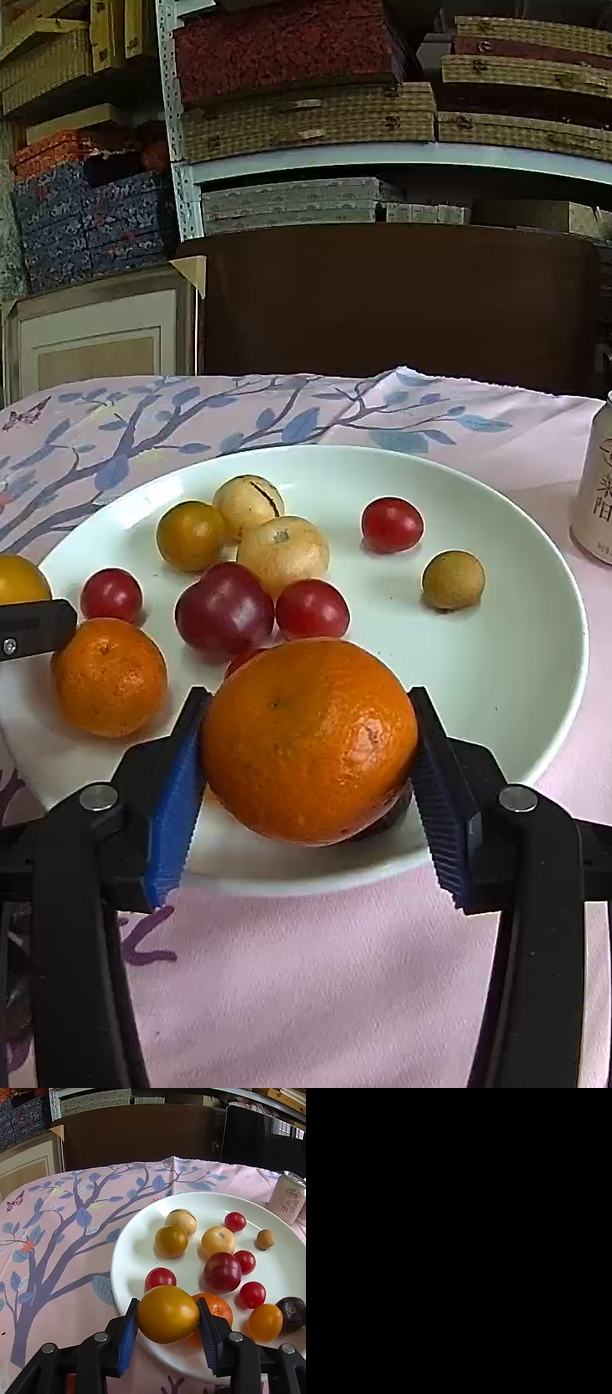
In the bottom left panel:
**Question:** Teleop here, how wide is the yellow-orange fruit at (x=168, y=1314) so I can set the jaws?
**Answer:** 36 millimeters

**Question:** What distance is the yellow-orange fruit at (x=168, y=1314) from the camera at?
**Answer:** 93 millimeters

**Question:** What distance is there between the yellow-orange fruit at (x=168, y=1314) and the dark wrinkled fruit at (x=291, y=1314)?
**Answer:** 136 millimeters

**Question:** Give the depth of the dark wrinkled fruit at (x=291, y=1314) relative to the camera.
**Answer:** 143 millimeters

